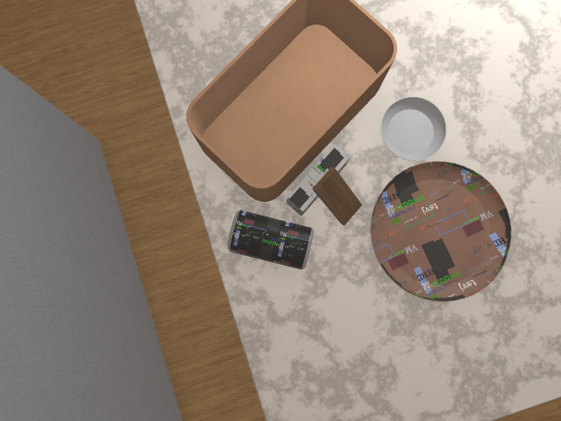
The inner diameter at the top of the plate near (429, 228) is 21.6 centimetres.
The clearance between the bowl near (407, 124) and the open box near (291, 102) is 3.1 centimetres.
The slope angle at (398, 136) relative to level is 0°.
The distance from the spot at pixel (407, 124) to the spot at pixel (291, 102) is 19.1 centimetres.
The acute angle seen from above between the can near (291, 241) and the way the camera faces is 75°.
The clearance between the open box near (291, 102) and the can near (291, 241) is 2.5 centimetres.
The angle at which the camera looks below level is 83°.
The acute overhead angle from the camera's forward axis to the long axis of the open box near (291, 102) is 44°.
